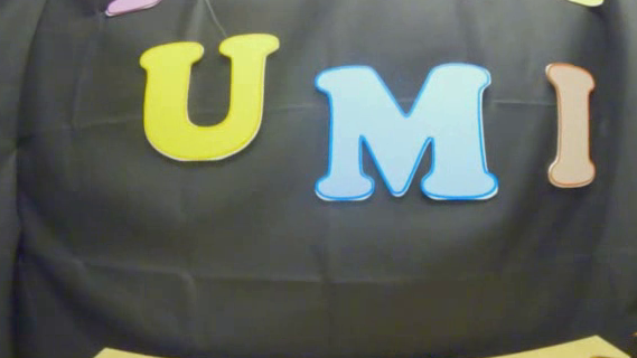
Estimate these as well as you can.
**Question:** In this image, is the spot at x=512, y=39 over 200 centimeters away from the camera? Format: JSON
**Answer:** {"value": false}

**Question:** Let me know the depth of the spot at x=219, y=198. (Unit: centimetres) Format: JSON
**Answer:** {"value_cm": 71.6}

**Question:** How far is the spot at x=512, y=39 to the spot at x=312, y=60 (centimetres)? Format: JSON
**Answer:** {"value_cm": 44.8}

